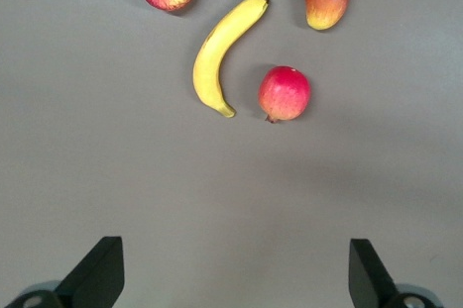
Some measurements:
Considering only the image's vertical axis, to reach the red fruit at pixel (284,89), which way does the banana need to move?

down

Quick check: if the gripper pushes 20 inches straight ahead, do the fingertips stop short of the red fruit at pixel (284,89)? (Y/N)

N

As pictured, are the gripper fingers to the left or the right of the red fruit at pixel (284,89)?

left

